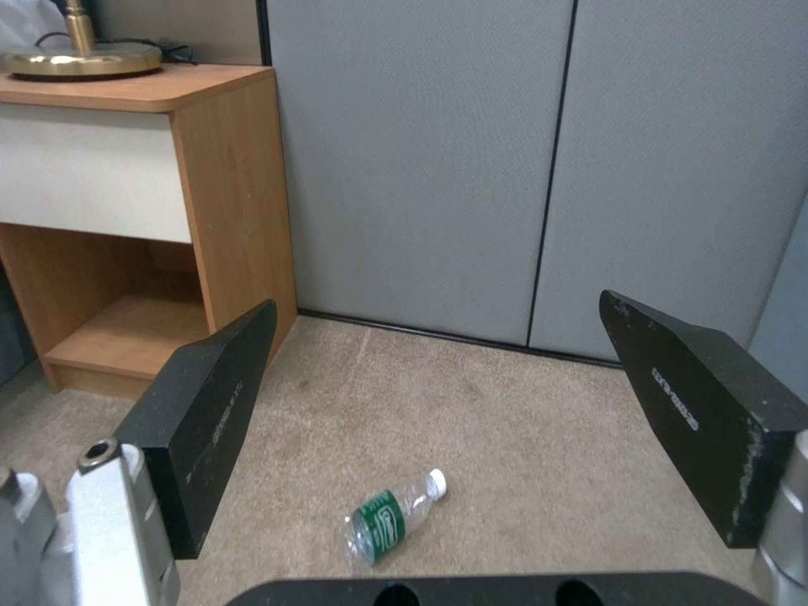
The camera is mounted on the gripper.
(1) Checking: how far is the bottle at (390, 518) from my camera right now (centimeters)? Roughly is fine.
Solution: approx. 56 centimeters
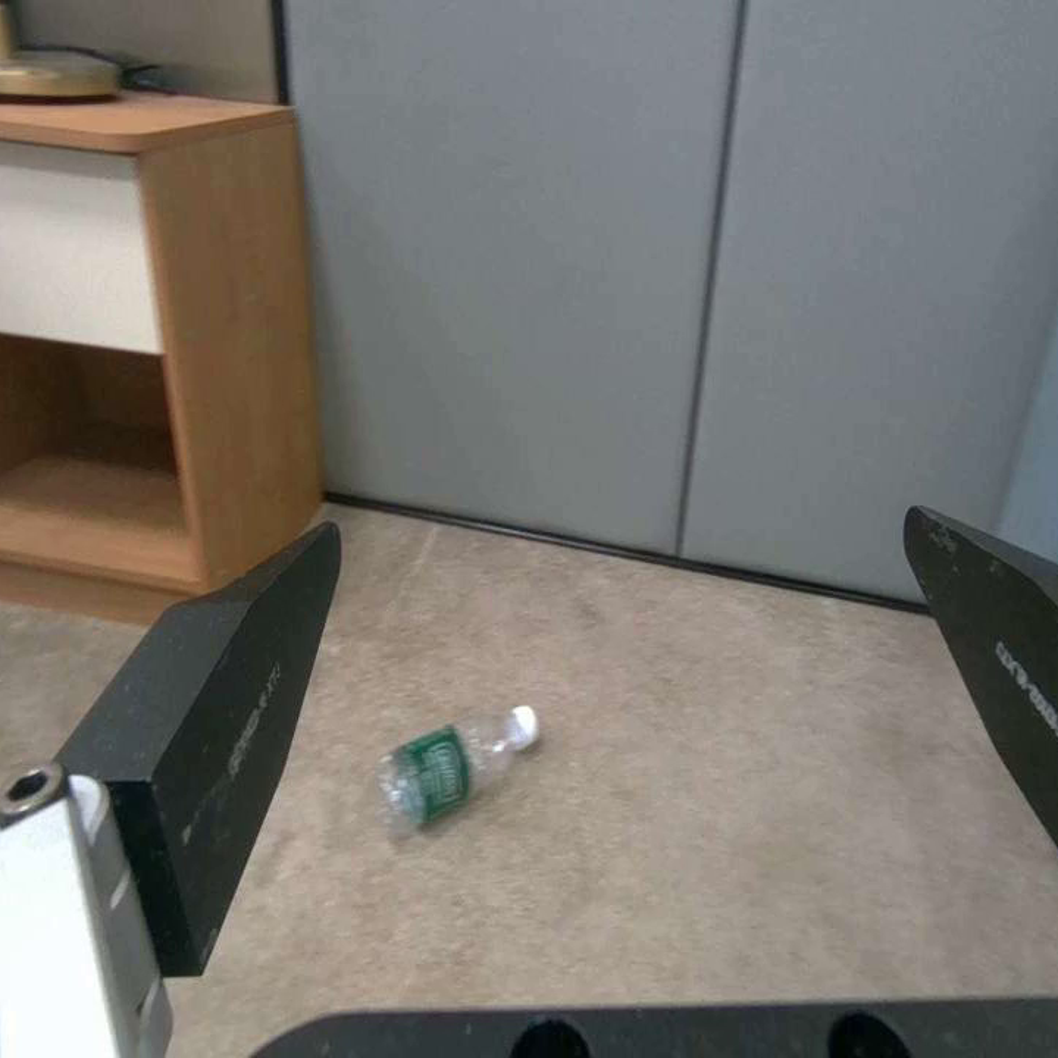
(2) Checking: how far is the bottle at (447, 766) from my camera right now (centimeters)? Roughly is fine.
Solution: approx. 68 centimeters
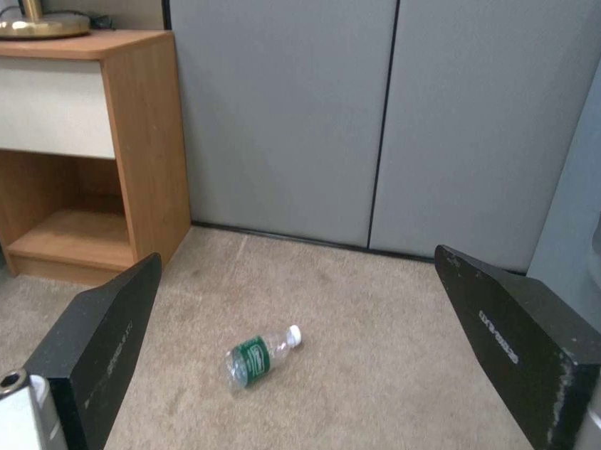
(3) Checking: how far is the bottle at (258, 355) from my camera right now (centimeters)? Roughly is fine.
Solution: approx. 66 centimeters
